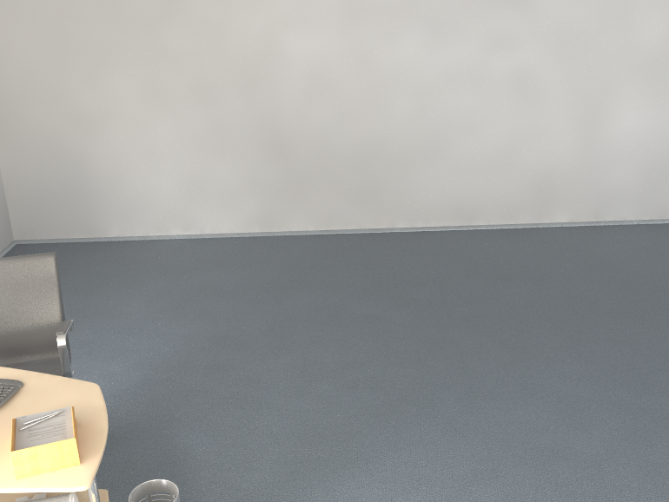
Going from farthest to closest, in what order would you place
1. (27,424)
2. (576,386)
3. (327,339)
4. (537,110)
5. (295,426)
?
(537,110) > (327,339) > (576,386) > (295,426) > (27,424)

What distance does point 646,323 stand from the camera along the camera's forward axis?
5.29 metres

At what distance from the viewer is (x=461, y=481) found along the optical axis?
12.5 ft

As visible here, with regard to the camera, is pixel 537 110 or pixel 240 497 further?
pixel 537 110

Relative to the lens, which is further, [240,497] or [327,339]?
[327,339]

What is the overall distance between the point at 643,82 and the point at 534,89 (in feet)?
3.00

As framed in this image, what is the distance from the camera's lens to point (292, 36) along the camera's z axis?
655 centimetres

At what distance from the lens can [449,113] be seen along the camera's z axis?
6.79 metres

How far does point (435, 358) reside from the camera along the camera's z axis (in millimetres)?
4939

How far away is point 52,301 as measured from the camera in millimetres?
3974

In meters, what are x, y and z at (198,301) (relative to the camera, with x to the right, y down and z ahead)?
(-1.04, 0.39, 5.86)

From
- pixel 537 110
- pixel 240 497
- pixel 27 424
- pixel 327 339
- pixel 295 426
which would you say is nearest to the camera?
pixel 27 424

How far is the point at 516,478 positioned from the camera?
150 inches

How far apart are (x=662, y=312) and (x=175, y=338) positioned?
133 inches

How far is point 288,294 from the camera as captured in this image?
5925mm

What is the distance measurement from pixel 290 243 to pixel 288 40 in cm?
178

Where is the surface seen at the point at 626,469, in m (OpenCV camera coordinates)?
(1.43, 1.07, 3.85)

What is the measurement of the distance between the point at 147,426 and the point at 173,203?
3160mm

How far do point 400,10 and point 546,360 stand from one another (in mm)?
3238

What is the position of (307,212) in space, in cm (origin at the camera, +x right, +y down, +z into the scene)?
(-25, -36, 712)

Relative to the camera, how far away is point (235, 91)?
6723mm

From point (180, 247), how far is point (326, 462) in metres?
3.48

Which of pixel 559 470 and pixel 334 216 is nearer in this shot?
pixel 559 470
